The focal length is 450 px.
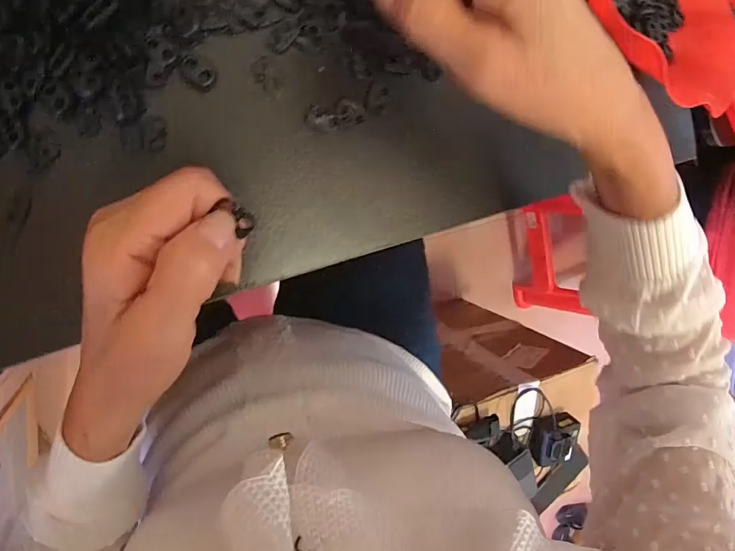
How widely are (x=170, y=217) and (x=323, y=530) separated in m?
0.15

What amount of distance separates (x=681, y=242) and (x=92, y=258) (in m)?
0.27

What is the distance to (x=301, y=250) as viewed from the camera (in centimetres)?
24.6

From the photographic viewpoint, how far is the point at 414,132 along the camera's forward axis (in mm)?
254

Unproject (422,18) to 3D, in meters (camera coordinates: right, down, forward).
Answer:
(0.021, -0.090, 0.139)

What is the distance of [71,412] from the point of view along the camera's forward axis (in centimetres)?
17.2

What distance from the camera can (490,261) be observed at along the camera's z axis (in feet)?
3.85

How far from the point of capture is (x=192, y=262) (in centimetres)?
14.6

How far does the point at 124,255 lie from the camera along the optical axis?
14.4 centimetres

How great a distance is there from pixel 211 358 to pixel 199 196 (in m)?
0.23

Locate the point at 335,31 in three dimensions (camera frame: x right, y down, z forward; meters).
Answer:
(-0.016, -0.135, 0.224)

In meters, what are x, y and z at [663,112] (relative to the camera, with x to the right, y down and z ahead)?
(0.280, -0.151, 0.337)

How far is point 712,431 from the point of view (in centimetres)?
19.9

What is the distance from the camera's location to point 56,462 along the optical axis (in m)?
0.18

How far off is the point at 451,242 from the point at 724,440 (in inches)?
38.64

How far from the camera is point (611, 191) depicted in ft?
0.60
